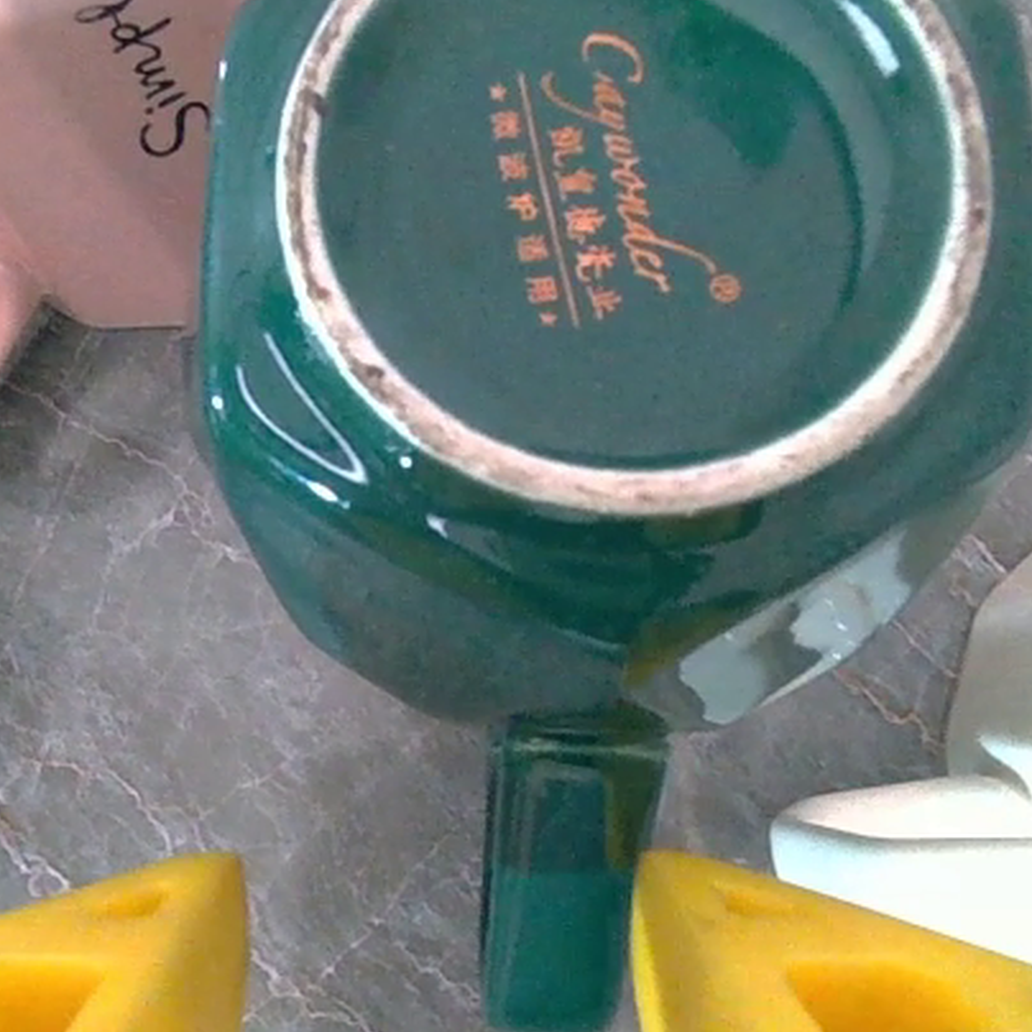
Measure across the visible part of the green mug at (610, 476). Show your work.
Real size ≈ 5.4 cm
Edge pixels: (218, 476), (994, 476)
Size in the image = 994 - 218 = 776 px
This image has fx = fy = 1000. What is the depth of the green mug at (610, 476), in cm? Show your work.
Distance from the camera = focal length * real size / size in the image = 1000 * 5.4 / 776 = 7.0 cm
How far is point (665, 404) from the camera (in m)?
0.063
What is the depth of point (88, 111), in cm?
12.1
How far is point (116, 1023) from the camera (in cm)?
6.1
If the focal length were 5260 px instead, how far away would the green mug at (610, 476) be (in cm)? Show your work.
Distance from the camera = focal length * real size / size in the image = 5260 * 5.4 / 776 = 36.6 cm
